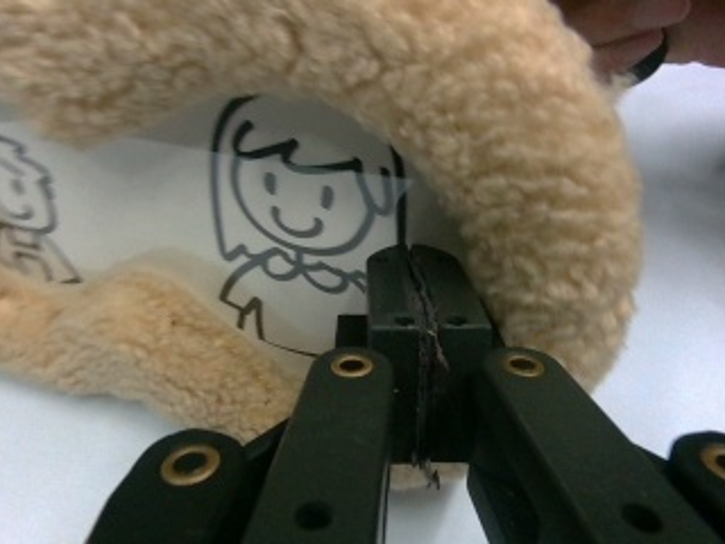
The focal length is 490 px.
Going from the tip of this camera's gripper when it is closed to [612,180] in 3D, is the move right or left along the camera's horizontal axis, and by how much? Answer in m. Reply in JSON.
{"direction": "right", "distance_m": 0.029}

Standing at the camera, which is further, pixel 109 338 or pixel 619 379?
pixel 619 379

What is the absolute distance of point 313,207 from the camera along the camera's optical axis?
9.2 cm

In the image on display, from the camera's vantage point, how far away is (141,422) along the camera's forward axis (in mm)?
149

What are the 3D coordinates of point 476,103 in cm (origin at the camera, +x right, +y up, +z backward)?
(1.6, 2.4, -7.0)

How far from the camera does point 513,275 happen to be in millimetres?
83

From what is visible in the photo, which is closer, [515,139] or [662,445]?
[515,139]

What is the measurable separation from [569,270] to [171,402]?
91mm

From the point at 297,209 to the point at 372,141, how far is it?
19 mm

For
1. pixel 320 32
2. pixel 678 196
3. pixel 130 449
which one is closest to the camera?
pixel 320 32

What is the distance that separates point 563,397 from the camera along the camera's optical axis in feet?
0.216

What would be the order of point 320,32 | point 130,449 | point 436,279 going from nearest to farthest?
1. point 320,32
2. point 436,279
3. point 130,449

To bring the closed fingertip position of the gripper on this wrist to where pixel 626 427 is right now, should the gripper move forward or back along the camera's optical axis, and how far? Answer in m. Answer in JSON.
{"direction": "forward", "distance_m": 0.036}

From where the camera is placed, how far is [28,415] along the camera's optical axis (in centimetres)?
15.1

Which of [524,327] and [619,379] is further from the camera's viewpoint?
[619,379]

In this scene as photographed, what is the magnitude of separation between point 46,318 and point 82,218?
0.120ft

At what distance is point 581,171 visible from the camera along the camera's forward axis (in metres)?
0.074

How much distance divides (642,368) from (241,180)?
0.144 meters

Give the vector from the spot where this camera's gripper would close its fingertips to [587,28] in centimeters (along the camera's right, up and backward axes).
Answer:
(5.0, 7.2, -1.6)

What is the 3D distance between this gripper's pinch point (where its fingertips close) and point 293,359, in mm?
31

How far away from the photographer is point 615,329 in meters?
0.084

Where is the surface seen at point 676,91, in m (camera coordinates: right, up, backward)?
(0.177, 0.102, -0.275)

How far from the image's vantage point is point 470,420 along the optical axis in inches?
3.14

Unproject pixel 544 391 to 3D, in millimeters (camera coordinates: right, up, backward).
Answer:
(25, -16, -67)

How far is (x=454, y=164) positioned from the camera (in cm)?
7.6

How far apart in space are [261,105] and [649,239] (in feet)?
0.591
